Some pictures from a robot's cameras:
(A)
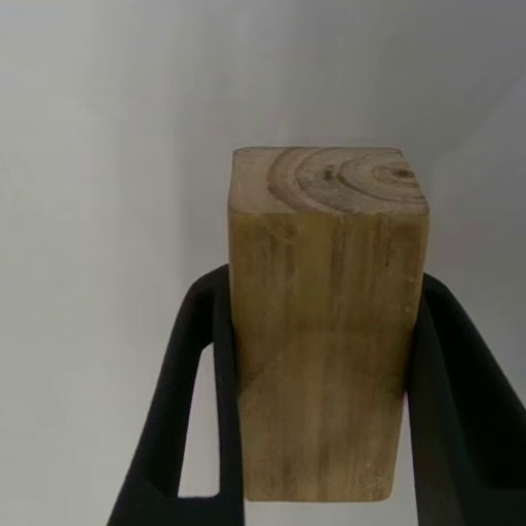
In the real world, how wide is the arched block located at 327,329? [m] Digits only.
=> 0.027
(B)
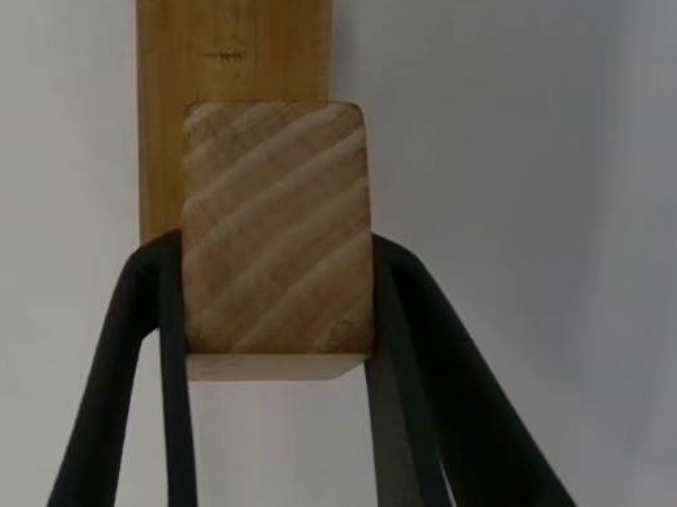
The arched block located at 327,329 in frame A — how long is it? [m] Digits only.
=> 0.062
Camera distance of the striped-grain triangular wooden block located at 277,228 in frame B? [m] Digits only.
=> 0.109
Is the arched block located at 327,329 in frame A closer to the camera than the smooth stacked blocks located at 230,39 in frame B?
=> yes
